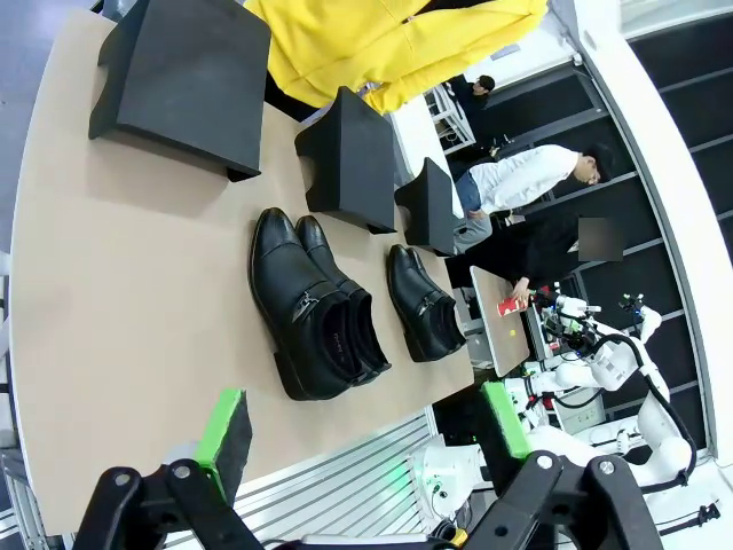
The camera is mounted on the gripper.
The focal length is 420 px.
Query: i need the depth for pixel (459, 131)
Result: 383.3 cm
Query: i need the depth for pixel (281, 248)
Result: 54.2 cm
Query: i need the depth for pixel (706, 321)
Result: 286.5 cm
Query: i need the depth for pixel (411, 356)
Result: 88.8 cm
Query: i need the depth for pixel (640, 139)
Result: 327.5 cm
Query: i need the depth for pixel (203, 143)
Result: 42.9 cm
